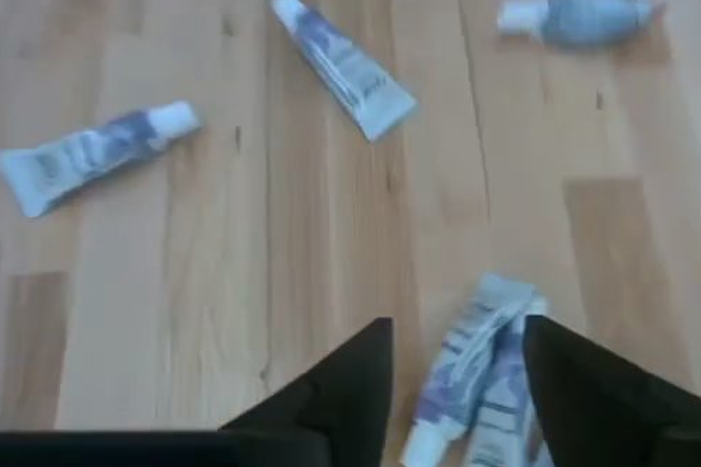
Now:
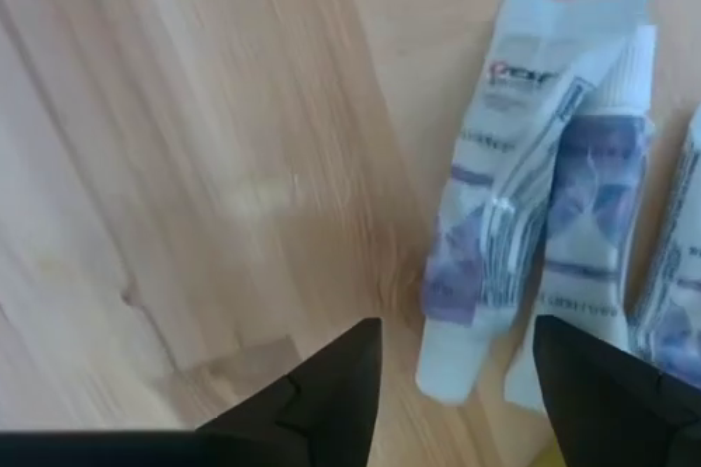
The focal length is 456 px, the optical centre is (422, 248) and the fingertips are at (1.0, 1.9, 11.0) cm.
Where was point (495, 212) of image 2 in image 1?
[461, 368]
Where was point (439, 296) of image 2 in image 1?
[424, 405]
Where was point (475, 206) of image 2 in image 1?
[452, 362]
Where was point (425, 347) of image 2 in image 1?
[410, 439]
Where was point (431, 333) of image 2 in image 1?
[414, 429]
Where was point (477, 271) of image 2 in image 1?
[447, 395]
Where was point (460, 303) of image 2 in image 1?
[435, 411]
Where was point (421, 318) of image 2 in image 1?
[410, 422]
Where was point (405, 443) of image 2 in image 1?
out of view
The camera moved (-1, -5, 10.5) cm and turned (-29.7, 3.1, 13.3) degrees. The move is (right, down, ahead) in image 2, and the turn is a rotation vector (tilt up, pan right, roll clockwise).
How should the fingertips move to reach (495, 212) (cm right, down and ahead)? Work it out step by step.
In image 1: (461, 368)
Lens distortion: small
With the camera's turn undone = (461, 368) rotated by (29.7, -3.1, -13.3) degrees = (435, 119)
Disparity in y = 119 - 212 = -93 px
Pixels from centre = 119 - 248 = -129 px
Depth = (focal length * move down - pixels from centre * move ahead) / disparity = (456 * (-5) - (-129) * 10.5) / (-93) = (-2280 - (-1354.5)) / (-93) = -925.5 / (-93) = 10.0 cm
Right of the camera = (x - centre x) * depth / focal length = (495 - 422) * 10.0 / 456 = 1.6 cm
Down from the camera = (y - centre y) * depth / focal length = (212 - 248) * 10.0 / 456 = -0.8 cm
From the fingertips = (right, down, depth) - fingertips = (1.6, -0.8, 10.0) - (1.0, 1.9, 11.0) = (0.6, -2.7, -1.0) cm
Would the fingertips close on that exact spot? no
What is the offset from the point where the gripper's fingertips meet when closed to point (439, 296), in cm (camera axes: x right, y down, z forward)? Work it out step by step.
In image 1: (424, 405)
Lens distortion: small
With the camera's turn undone = (424, 405) rotated by (29.7, -3.1, -13.3) degrees = (407, 162)
Disparity in y = 162 - 296 = -134 px
Pixels from centre = 162 - 248 = -86 px
Depth = (focal length * move down - pixels from centre * move ahead) / disparity = (456 * (-5) - (-86) * 10.5) / (-134) = (-2280 - (-903)) / (-134) = -1377 / (-134) = 10.3 cm
Right of the camera = (x - centre x) * depth / focal length = (439 - 422) * 10.3 / 456 = 0.4 cm
Down from the camera = (y - centre y) * depth / focal length = (296 - 248) * 10.3 / 456 = 1.1 cm
From the fingertips = (right, down, depth) - fingertips = (0.4, 1.1, 10.3) - (1.0, 1.9, 11.0) = (-0.6, -0.8, -0.7) cm
Would the fingertips close on that exact spot? yes
